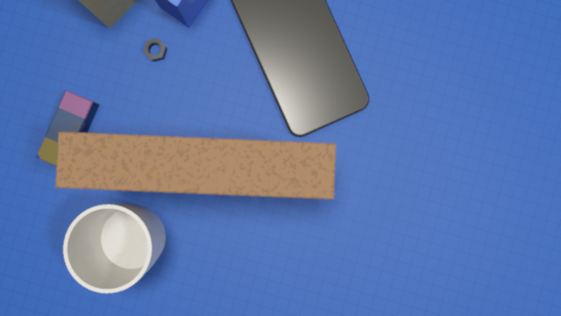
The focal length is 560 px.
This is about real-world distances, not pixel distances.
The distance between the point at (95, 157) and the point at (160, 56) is 5.8 in.
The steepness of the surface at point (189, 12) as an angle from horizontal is 90 deg.
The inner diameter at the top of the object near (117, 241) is 2.2 in.
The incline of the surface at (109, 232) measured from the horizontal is 0 deg.
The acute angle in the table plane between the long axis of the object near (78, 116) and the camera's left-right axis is 67 deg.
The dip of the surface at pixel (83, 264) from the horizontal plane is 88 deg.
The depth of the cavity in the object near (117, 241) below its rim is 2.5 in.
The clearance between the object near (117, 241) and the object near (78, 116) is 1.9 in.
